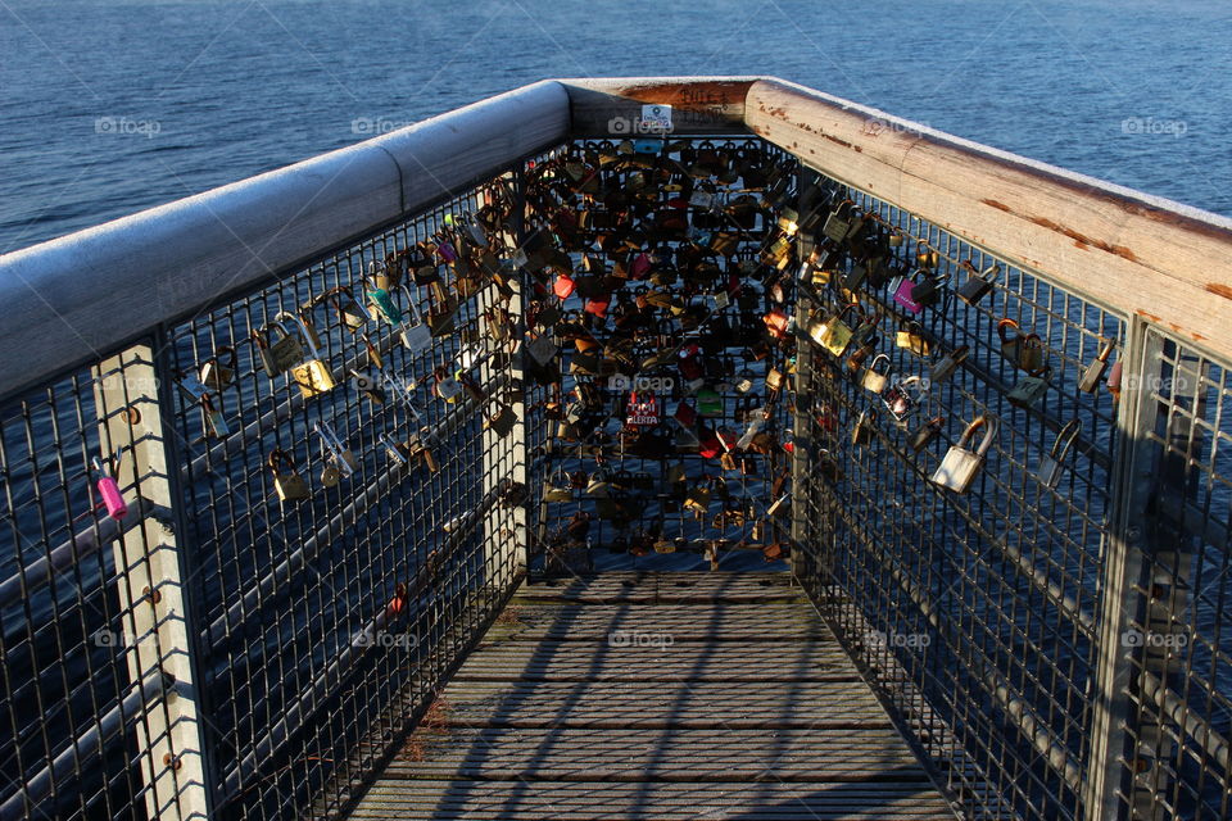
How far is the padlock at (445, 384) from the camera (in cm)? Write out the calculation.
Edge pixels: (445, 367), (445, 402)
Real size ~ 11.3 cm
Apparent size = 402 - 367 = 35 px
Focal length ~ 1250 px
Distance = focal length * real size / apparent size = 1250 * 11.3 / 35 = 403.6 cm
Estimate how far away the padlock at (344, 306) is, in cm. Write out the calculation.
Edge pixels: (329, 289), (363, 328)
Real size ~ 14.3 cm
Apparent size = sqrt((363 - 329)**2 + (328 - 289)**2) = 52 px
Distance = focal length * real size / apparent size = 1250 * 14.3 / 52 = 343.8 cm
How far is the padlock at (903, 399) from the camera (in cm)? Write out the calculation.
Edge pixels: (902, 378), (902, 423)
Real size ~ 14.9 cm
Apparent size = 423 - 378 = 45 px
Distance = focal length * real size / apparent size = 1250 * 14.9 / 45 = 413.9 cm
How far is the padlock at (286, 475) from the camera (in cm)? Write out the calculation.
Edge pixels: (278, 448), (296, 501)
Real size ~ 13.6 cm
Apparent size = sqrt((296 - 278)**2 + (501 - 448)**2) = 56 px
Distance = focal length * real size / apparent size = 1250 * 13.6 / 56 = 303.6 cm
